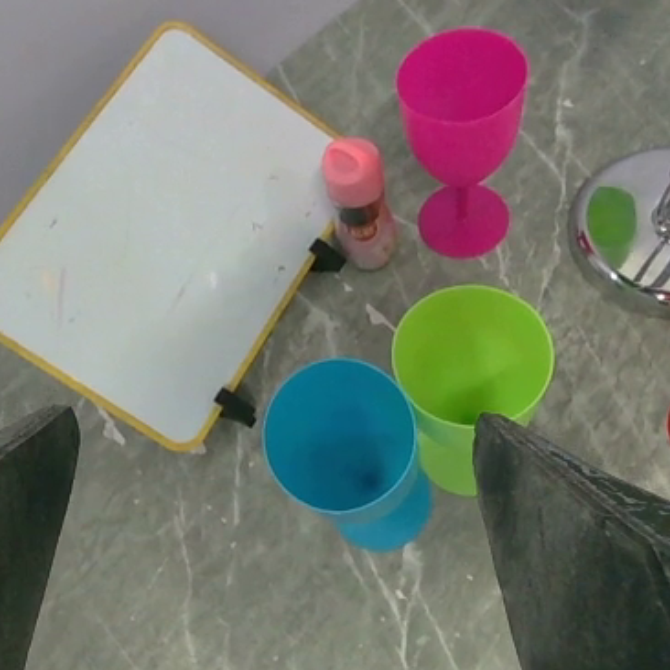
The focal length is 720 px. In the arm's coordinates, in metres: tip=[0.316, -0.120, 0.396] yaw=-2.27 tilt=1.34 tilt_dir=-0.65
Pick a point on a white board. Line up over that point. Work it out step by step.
White board: pixel (145, 268)
Where the gripper would land: (423, 616)
Gap right in the image ~ -0.184 m
Gap up in the image ~ 0.245 m
Image right, in the arm's axes = (cos(yaw), sin(yaw)) = (cos(-2.27), sin(-2.27)) = (-0.644, -0.765)
Image up, in the arm's axes = (-sin(yaw), cos(yaw)) = (0.765, -0.644)
Move = gap right * image right + gap up * image up = -0.184 * (-0.644, -0.765) + 0.245 * (0.765, -0.644) = (0.306, -0.017) m
Goal = tip + move = (0.316, -0.120) + (0.306, -0.017) = (0.622, -0.137) m
Length of the move = sqrt(0.306**2 + (-0.017)**2) = 0.306 m
Already lined up (within 0.02 m)? 0.306 >= 0.02, so no
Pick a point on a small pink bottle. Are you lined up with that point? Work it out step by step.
Small pink bottle: pixel (352, 167)
Where the gripper would land: (423, 616)
Gap right in the image ~ -0.016 m
Gap up in the image ~ 0.278 m
Image right, in the arm's axes = (cos(yaw), sin(yaw)) = (cos(-2.27), sin(-2.27)) = (-0.644, -0.765)
Image up, in the arm's axes = (-sin(yaw), cos(yaw)) = (0.765, -0.644)
Move = gap right * image right + gap up * image up = -0.016 * (-0.644, -0.765) + 0.278 * (0.765, -0.644) = (0.223, -0.167) m
Goal = tip + move = (0.316, -0.120) + (0.223, -0.167) = (0.539, -0.287) m
Length of the move = sqrt(0.223**2 + (-0.167)**2) = 0.279 m
Lined up (within 0.02 m)? 0.279 >= 0.02, so no
